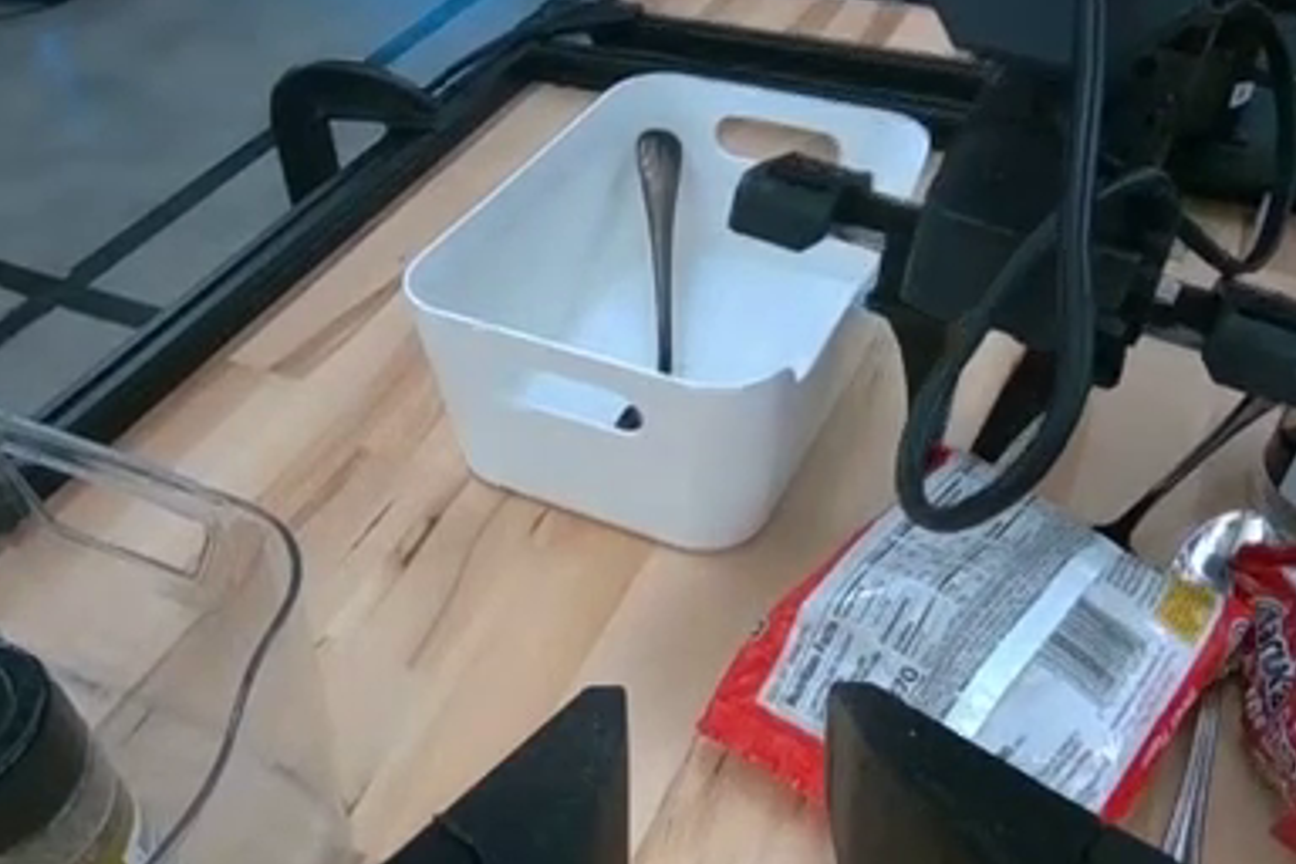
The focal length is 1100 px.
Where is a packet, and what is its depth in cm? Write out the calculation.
Pixel: (1044, 639)
Edges: (801, 585), (1148, 766)
Apparent size = √((1148 − 801)² + (766 − 585)²) = 391 px
Real size ≈ 10.5 cm
Depth = focal length × real size ÷ apparent size = 1100 × 10.5 ÷ 391 = 29.5 cm
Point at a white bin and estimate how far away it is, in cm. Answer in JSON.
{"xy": [524, 285], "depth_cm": 44.4}
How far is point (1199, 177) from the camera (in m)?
0.541
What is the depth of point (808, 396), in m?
0.376
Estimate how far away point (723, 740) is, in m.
0.327
